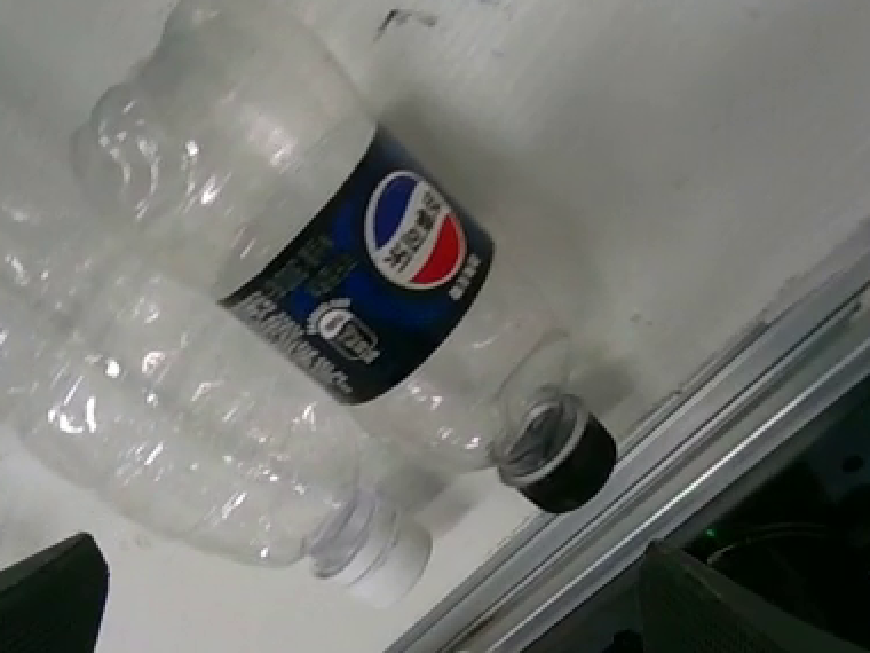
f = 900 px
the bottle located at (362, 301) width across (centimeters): 5.2
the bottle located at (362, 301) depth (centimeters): 19.7
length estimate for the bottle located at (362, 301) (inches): 6.3
